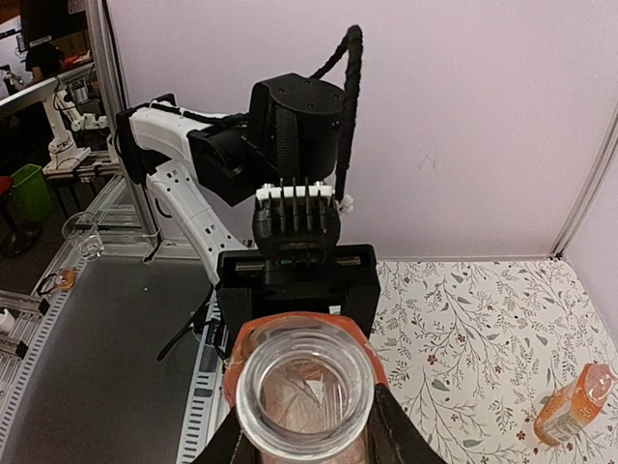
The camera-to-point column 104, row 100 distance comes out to 46.3 centimeters.
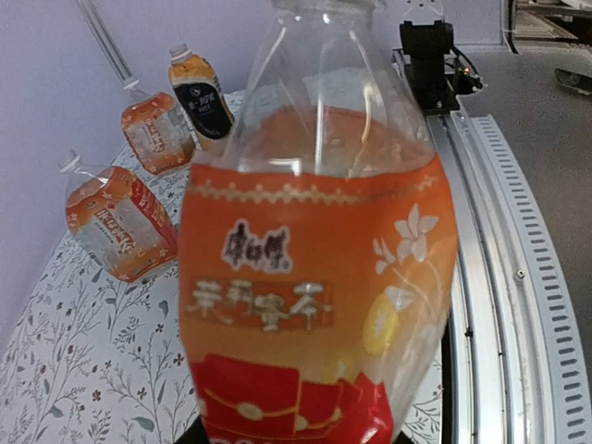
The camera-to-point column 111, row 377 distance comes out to 31.0 centimeters.
